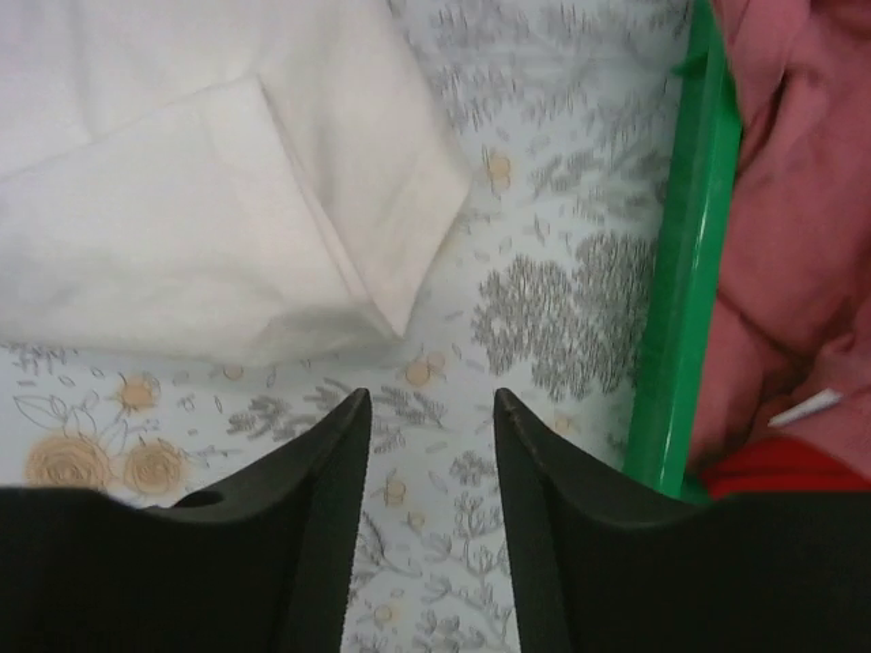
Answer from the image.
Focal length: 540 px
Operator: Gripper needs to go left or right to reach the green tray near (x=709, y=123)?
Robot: right
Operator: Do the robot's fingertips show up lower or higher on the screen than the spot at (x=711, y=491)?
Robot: higher
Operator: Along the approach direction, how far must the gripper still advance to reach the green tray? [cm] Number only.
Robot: 10.3
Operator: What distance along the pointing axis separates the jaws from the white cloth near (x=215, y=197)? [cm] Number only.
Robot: 7.3
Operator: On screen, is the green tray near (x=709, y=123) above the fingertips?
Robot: yes
